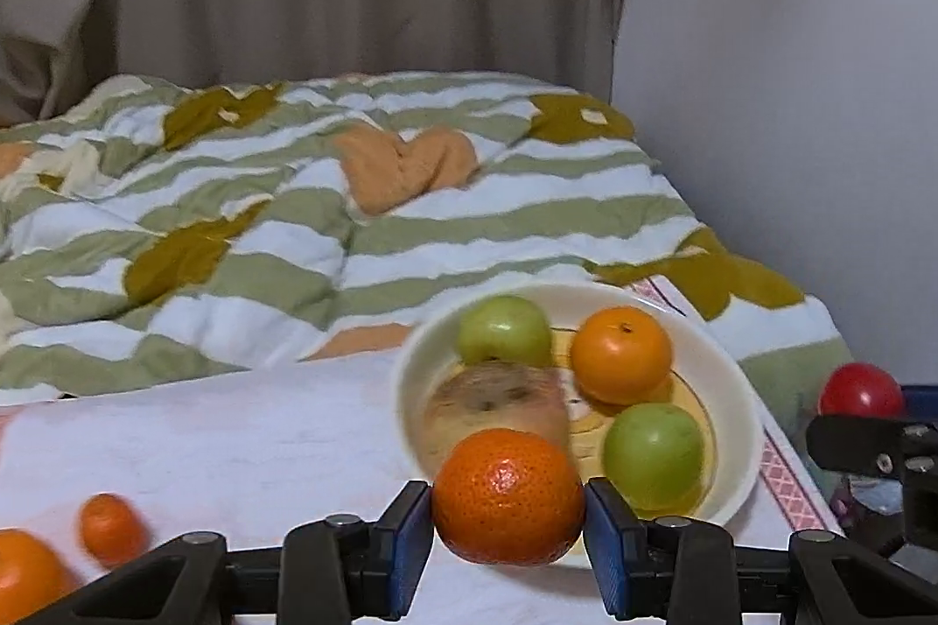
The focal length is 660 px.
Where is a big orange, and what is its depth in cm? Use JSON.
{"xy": [509, 502], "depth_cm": 13.2}
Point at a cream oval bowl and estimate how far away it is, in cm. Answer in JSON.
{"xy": [426, 360], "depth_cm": 36.3}
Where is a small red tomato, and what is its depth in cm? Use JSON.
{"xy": [859, 388], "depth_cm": 18.1}
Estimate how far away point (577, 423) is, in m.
0.365
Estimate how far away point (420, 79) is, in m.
1.205
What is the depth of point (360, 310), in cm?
71.3
